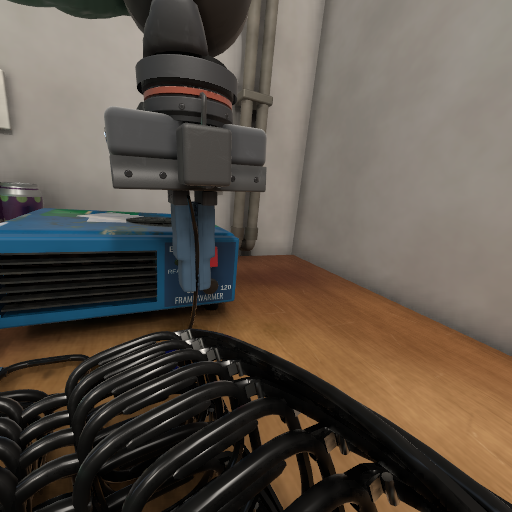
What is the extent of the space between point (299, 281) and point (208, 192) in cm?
31.8

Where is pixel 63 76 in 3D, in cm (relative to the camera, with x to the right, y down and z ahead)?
(-31.7, -29.5, 41.4)

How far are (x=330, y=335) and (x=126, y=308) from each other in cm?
22.6

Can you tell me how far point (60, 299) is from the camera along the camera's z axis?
0.246 metres

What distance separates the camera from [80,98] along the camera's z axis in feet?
1.411

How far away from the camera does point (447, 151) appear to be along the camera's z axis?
0.354 m

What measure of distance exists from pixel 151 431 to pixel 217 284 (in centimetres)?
19.7

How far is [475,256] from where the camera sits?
0.328 meters

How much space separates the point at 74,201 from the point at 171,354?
0.480 m

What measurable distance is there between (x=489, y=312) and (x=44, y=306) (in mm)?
488

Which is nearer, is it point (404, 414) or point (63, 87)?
point (404, 414)

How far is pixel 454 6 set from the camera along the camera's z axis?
34.2 centimetres

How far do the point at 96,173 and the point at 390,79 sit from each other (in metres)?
0.547

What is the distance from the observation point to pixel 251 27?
0.470m

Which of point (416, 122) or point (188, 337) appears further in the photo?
point (416, 122)

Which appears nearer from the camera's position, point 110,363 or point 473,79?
point 110,363

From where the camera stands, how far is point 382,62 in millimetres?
441

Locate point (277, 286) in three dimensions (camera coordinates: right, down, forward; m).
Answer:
(0.037, 0.053, 0.438)

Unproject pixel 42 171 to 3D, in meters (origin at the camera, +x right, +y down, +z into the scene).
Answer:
(-0.368, -0.146, 0.434)

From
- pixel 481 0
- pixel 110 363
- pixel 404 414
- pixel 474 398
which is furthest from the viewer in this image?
pixel 481 0

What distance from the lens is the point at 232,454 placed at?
0.106 m

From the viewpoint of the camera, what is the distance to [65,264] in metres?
0.254

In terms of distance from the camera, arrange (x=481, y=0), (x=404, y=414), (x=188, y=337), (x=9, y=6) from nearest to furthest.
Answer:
(x=188, y=337) < (x=404, y=414) < (x=481, y=0) < (x=9, y=6)
